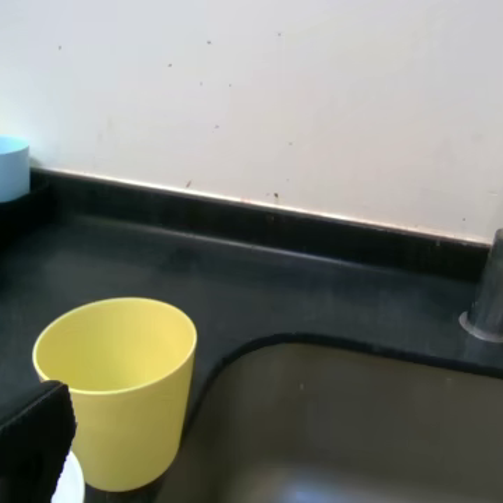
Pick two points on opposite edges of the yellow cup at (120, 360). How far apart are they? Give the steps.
True size: about 9.8 cm
Endpoints: (95, 303), (167, 465)
Size in the image = sqrt((167 - 95)^2 + (465 - 303)^2) = 177 px
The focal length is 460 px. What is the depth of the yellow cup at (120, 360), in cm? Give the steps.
Depth = focal length * true size / size in the image = 460 * 9.8 / 177 = 25.5 cm
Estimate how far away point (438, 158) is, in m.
0.457
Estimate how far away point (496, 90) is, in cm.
42.4
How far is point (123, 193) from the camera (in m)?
0.507
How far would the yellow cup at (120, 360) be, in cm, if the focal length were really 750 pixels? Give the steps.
Depth = focal length * true size / size in the image = 750 * 9.8 / 177 = 41.5 cm
